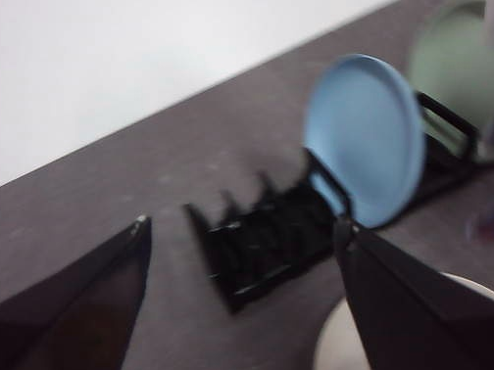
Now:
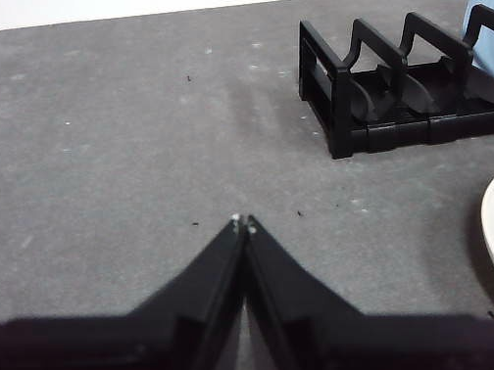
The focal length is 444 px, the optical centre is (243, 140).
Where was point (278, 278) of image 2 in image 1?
on the gripper
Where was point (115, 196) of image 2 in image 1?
out of view
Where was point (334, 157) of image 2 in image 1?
[232, 312]
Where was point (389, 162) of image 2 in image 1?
[268, 307]
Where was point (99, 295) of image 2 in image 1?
out of view
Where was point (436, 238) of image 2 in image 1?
out of view
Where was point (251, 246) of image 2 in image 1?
on the gripper
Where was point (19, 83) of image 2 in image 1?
out of view
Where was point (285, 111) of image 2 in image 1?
[194, 265]
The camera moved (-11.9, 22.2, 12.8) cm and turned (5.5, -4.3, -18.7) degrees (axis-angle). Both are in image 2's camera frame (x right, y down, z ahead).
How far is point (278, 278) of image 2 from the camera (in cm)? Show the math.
Same point in image 1: it moves with the camera, so can't triangulate
Estimated depth ≈ 9.2 cm
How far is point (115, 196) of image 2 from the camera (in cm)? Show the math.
Same point in image 1: out of view, so can't triangulate
Estimated depth ≈ 33.9 cm
